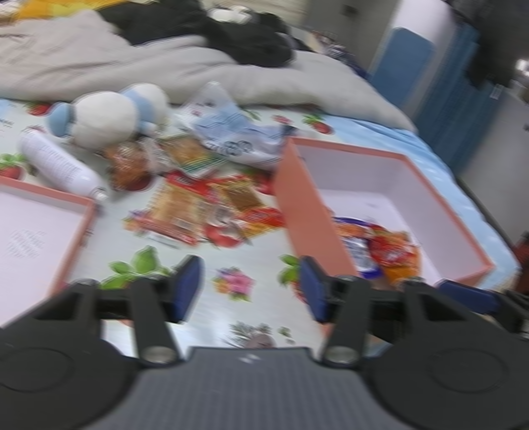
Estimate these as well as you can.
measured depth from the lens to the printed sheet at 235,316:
0.399 m
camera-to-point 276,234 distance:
0.537 m
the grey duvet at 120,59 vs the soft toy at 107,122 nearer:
The soft toy
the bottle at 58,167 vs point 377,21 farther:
Point 377,21
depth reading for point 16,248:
0.342 m
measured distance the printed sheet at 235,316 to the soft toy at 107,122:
0.387 m
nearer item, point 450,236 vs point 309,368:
Point 309,368
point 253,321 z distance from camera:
0.401 m
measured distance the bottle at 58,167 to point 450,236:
0.725 m
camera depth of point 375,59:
1.875 m
